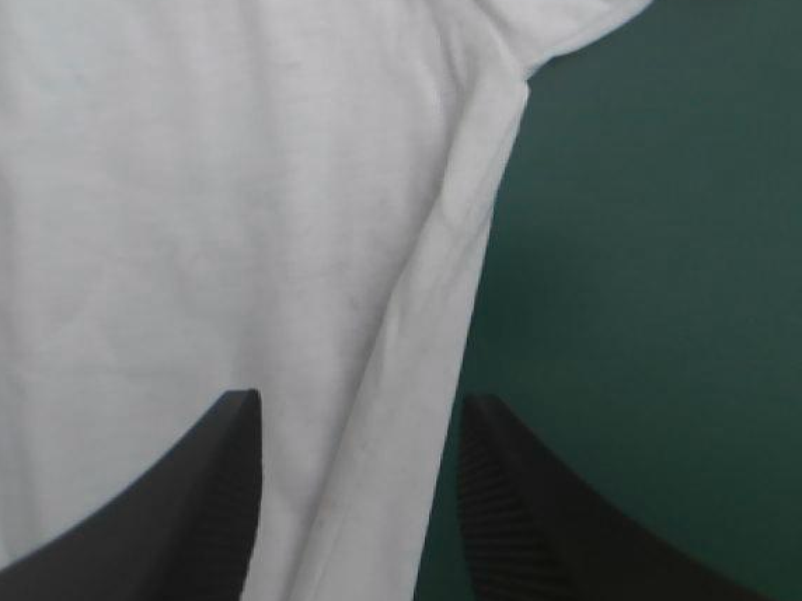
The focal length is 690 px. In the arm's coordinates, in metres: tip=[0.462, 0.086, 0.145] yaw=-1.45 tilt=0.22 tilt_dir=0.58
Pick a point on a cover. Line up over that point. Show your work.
Cover: at (227, 237)
Going straight down, the gripper lands at: (380, 343)
Offset right in the image ≈ -0.042 m
Offset up in the image ≈ 0.027 m
Image right, in the arm's axes = (cos(yaw), sin(yaw)) = (cos(-1.45), sin(-1.45)) = (0.121, -0.993)
Image up, in the arm's axes = (-sin(yaw), cos(yaw)) = (0.993, 0.121)
Move = offset right · image right + offset up · image up = -0.042 · (0.121, -0.993) + 0.027 · (0.993, 0.121) = (0.022, 0.045) m
Target = tip + move = (0.462, 0.086) + (0.022, 0.045) = (0.484, 0.131) m
Distance to move = √(0.022² + 0.045²) = 0.050 m
Already lined up (within 0.02 m)? 0.050 ≥ 0.02, so no
